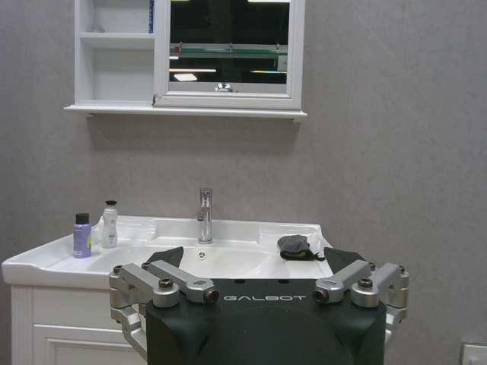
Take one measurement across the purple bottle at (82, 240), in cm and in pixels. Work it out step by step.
Physical span ~ 12.7 cm
Edge pixels: (82, 213), (82, 258)
Span in the image = 258 - 213 = 45 px
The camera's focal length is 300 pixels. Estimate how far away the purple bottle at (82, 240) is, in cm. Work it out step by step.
Depth = focal length * physical span / span in the image = 300 * 12.7 / 45 = 84.7 cm
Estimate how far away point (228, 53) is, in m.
0.98
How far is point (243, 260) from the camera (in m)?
0.97
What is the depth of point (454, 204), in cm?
105.0
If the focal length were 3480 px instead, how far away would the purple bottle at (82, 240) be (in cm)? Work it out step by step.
Depth = focal length * physical span / span in the image = 3480 * 12.7 / 45 = 982.1 cm
